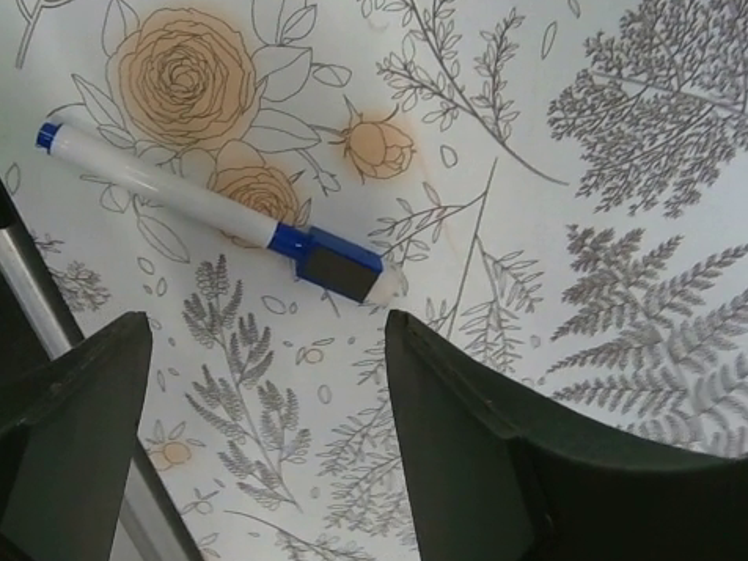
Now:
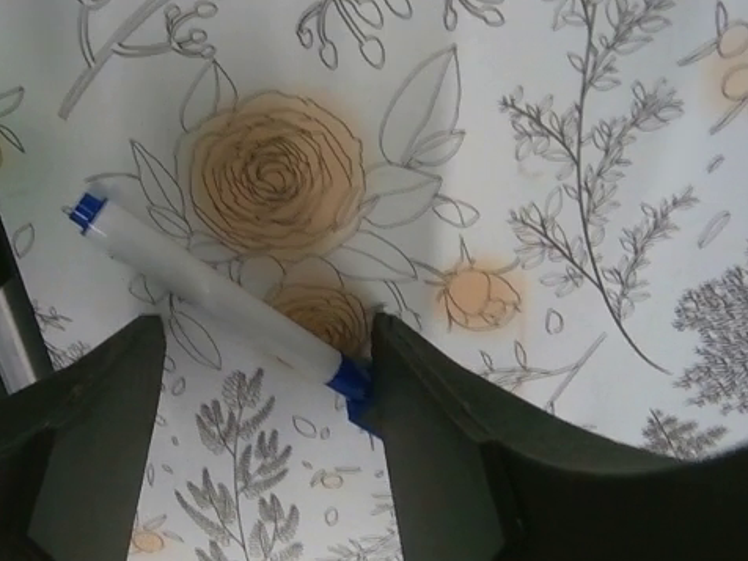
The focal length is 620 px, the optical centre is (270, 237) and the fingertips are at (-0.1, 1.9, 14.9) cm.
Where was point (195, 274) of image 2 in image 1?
[147, 177]
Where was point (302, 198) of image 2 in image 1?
[210, 91]
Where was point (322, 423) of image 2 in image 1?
[288, 298]
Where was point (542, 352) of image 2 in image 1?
[449, 187]
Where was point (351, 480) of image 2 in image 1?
[329, 351]
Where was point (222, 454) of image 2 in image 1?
[214, 347]
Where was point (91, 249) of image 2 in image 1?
[66, 175]
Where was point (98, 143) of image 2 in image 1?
[48, 83]
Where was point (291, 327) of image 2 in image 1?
[231, 205]
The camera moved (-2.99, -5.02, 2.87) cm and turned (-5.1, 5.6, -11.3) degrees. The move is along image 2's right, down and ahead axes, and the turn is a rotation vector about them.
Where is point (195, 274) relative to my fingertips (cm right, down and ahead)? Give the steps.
Same point in image 1: (147, 177)
Lens distortion: small
With the camera's turn undone = (147, 177) rotated by (5.1, -5.6, 11.3) degrees = (101, 89)
Disparity in y = 89 − 274 = -185 px
Pixels from centre = 89 − 237 = -148 px
Depth = (focal length × move down − pixels from centre × move ahead) ÷ disparity = (620 × (-5.02) − (-148) × 2.87) ÷ (-185) = (-3112.4 − (-424.76)) ÷ (-185) = -2687.64 ÷ (-185) = 14.5 cm
Right of the camera = (x − centre x) × depth ÷ focal length = (195 − 270) × 14.5 ÷ 620 = -1.8 cm
Down from the camera = (y − centre y) × depth ÷ focal length = (274 − 237) × 14.5 ÷ 620 = 0.9 cm
From the fingertips = (right, down, depth) − fingertips = (-1.8, 0.9, 14.5) − (-0.1, 1.9, 14.9) = (-1.7, -1.0, -0.4) cm
If I closed now, would that point be between the fingertips? maybe
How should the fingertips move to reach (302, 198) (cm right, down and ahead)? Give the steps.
Same point in image 1: (210, 91)
Lens distortion: small
With the camera's turn undone = (210, 91) rotated by (5.1, -5.6, 11.3) degrees = (183, 14)
Disparity in y = 14 − 198 = -184 px
Pixels from centre = 14 − 237 = -223 px
Depth = (focal length × move down − pixels from centre × move ahead) ÷ disparity = (620 × (-5.02) − (-223) × 2.87) ÷ (-184) = (-3112.4 − (-640.01)) ÷ (-184) = -2472.39 ÷ (-184) = 13.4 cm
Right of the camera = (x − centre x) × depth ÷ focal length = (302 − 270) × 13.4 ÷ 620 = 0.7 cm
Down from the camera = (y − centre y) × depth ÷ focal length = (198 − 237) × 13.4 ÷ 620 = -0.8 cm
From the fingertips = (right, down, depth) − fingertips = (0.7, -0.8, 13.4) − (-0.1, 1.9, 14.9) = (0.8, -2.7, -1.5) cm
If I closed now, would that point be between the fingertips? no
